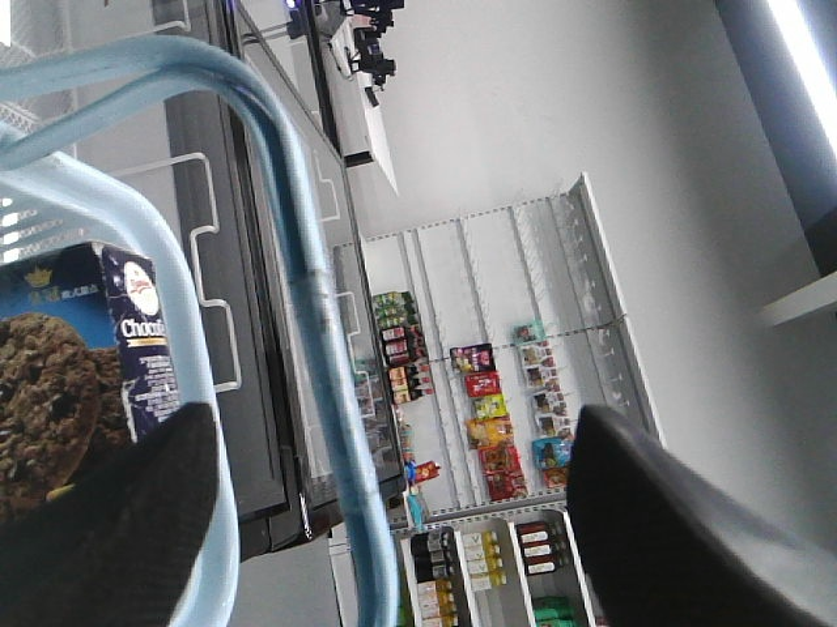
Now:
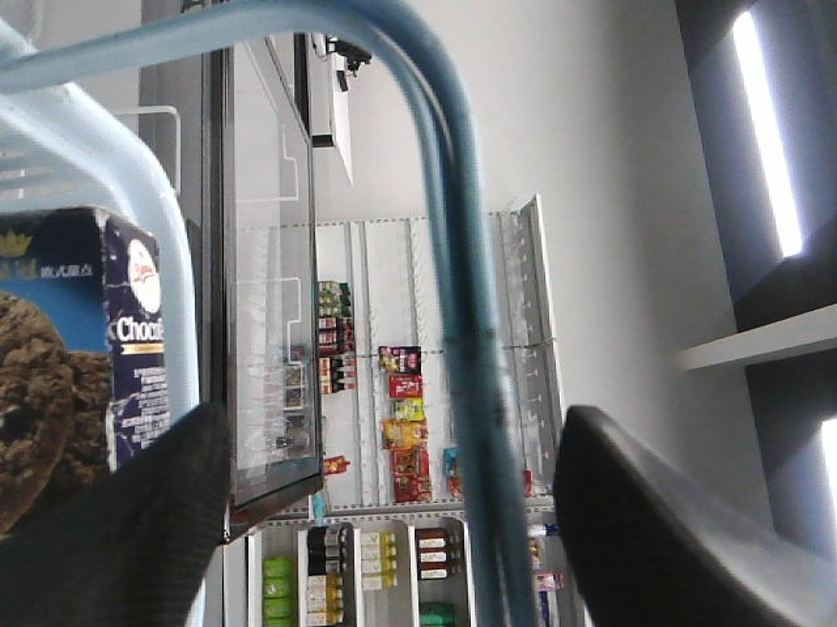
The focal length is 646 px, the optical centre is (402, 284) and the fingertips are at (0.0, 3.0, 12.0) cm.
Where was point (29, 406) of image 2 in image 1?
[68, 394]
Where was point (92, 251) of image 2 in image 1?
[95, 273]
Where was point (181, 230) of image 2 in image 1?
[178, 252]
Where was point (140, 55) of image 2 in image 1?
[108, 117]
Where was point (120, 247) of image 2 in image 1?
[117, 268]
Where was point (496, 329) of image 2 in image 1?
[318, 270]
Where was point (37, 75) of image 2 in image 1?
[30, 151]
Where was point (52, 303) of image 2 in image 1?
[74, 316]
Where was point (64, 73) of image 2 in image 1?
[47, 148]
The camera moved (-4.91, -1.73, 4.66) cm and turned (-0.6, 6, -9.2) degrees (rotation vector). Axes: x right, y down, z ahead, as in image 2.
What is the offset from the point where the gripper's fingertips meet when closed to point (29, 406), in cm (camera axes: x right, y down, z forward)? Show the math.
Same point in image 1: (68, 394)
Lens distortion: small
Without the rotation = (68, 394) rotated by (0.6, -6, 9.2) degrees = (-36, 330)
Shift in y = 330 - 406 = -76 px
Pixels from centre = 330 - 284 = 46 px
Depth = (focal length × move down - pixels from centre × move ahead) / shift = (646 × (-1.73) - 46 × 4.66) / (-76) = (-1117.58 - 214.36) / (-76) = -1331.94 / (-76) = 17.5 cm
Right of the camera = (x - centre x) × depth / focal length = (29 - 402) × 17.5 / 646 = -10.1 cm
Down from the camera = (y - centre y) × depth / focal length = (406 - 284) × 17.5 / 646 = 3.3 cm
From the fingertips = (right, down, depth) - fingertips = (-10.1, 3.3, 17.5) - (0.0, 3.0, 12.0) = (-10.1, 0.3, 5.5) cm
Is that point where the fingertips would close? no
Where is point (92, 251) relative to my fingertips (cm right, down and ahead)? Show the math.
Same point in image 1: (95, 273)
Lens distortion: small
Without the rotation = (95, 273) rotated by (0.6, -6, 9.2) degrees = (14, 208)
Shift in x = 14 - 92 = -78 px
Pixels from centre = 14 - 402 = -388 px
Depth = (focal length × move right - pixels from centre × move ahead) / shift = (646 × (-4.91) - (-388) × 4.66) / (-78) = (-3171.86 - (-1808.08)) / (-78) = -1363.78 / (-78) = 17.5 cm
Right of the camera = (x - centre x) × depth / focal length = (92 - 402) × 17.5 / 646 = -8.4 cm
Down from the camera = (y - centre y) × depth / focal length = (251 - 284) × 17.5 / 646 = -0.9 cm
From the fingertips = (right, down, depth) - fingertips = (-8.4, -0.9, 17.5) - (0.0, 3.0, 12.0) = (-8.4, -3.9, 5.5) cm
Is that point where the fingertips would close? no
